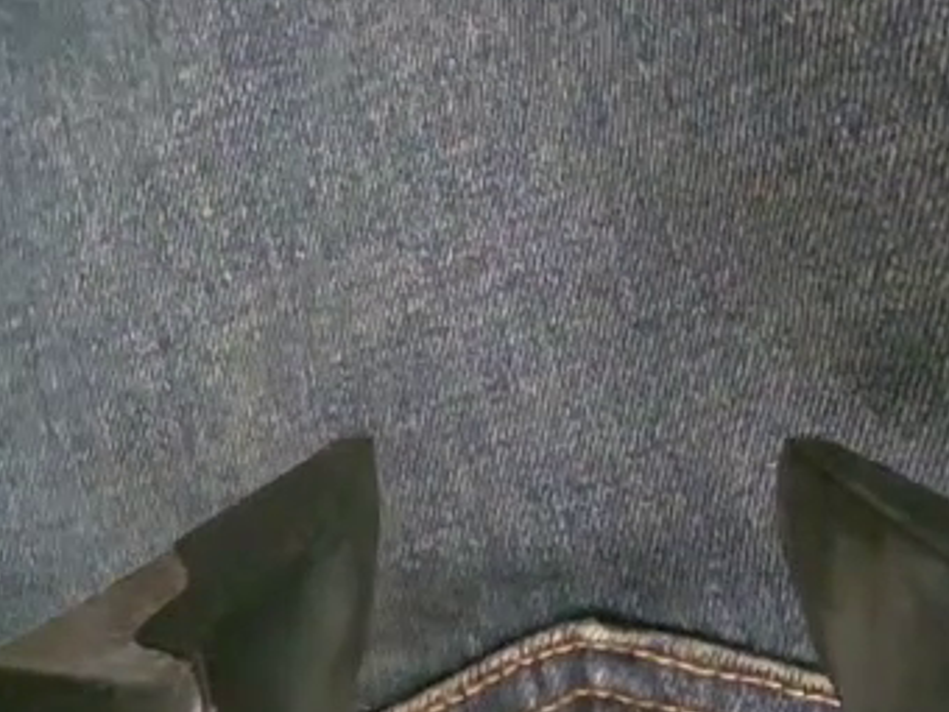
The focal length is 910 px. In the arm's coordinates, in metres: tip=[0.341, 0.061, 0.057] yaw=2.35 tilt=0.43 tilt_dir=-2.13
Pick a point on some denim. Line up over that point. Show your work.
Denim: at (487, 146)
Where the gripper would land: (578, 475)
Offset right in the picture ≈ -0.012 m
Offset up in the picture ≈ 0.043 m
Picture right, in the arm's axes = (cos(yaw), sin(yaw)) = (cos(2.35), sin(2.35)) = (-0.703, 0.711)
Picture up, in the arm's axes = (-sin(yaw), cos(yaw)) = (-0.711, -0.703)
Move = offset right × picture right + offset up × picture up = -0.012 × (-0.703, 0.711) + 0.043 × (-0.711, -0.703) = (-0.022, -0.039) m
Target = tip + move = (0.341, 0.061) + (-0.022, -0.039) = (0.319, 0.022) m
Length of the move = √((-0.022)² + (-0.039)²) = 0.045 m
Lined up already (within 0.02 m)? 0.045 ≥ 0.02, so no
